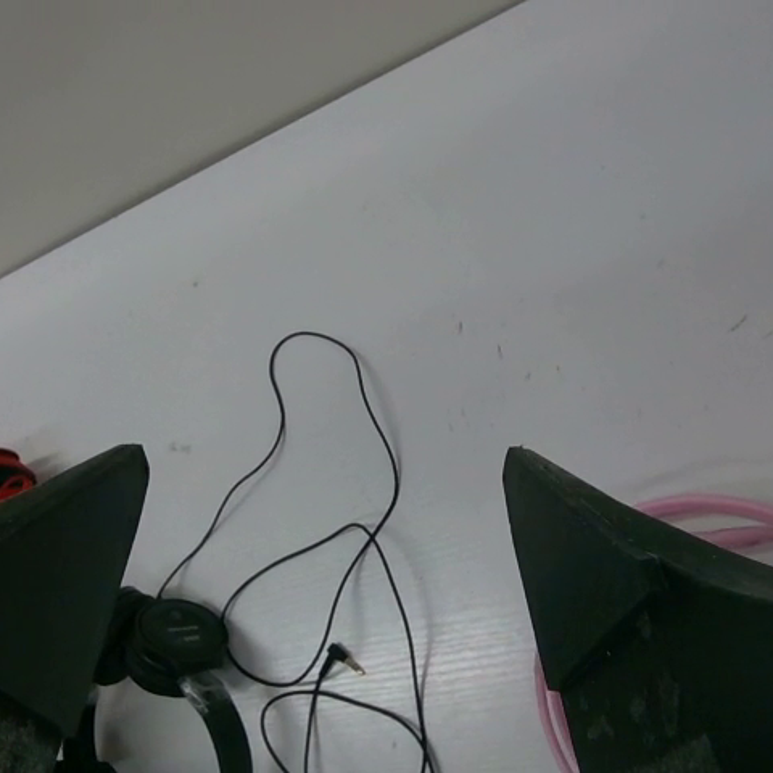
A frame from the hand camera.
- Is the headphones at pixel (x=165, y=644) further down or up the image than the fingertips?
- down
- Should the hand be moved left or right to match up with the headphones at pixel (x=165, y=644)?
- left
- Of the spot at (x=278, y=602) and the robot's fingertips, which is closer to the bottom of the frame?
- the spot at (x=278, y=602)
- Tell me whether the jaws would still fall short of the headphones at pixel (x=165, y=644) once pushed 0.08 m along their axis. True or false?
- false
